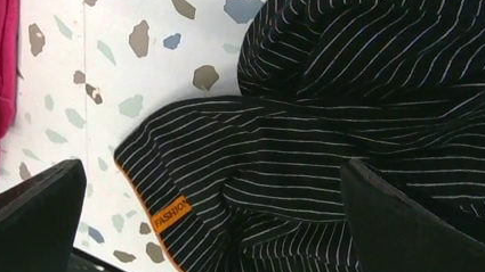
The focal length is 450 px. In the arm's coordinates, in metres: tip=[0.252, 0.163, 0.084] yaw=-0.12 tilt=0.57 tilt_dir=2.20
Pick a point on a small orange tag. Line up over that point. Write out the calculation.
Small orange tag: at (168, 216)
Going straight down, the gripper lands at: (257, 107)
Gap right in the picture ~ -0.047 m
Gap up in the picture ~ -0.077 m
Picture right, in the arm's axes = (cos(yaw), sin(yaw)) = (cos(-0.12), sin(-0.12)) = (0.993, -0.120)
Picture up, in the arm's axes = (-sin(yaw), cos(yaw)) = (0.120, 0.993)
Move = gap right * picture right + gap up * picture up = -0.047 * (0.993, -0.120) + (-0.077) * (0.120, 0.993) = (-0.056, -0.071) m
Target = tip + move = (0.252, 0.163) + (-0.056, -0.071) = (0.196, 0.092) m
Distance to move = sqrt((-0.056)**2 + (-0.071)**2) = 0.090 m
Lined up to begin with (within 0.02 m)? 0.090 >= 0.02, so no
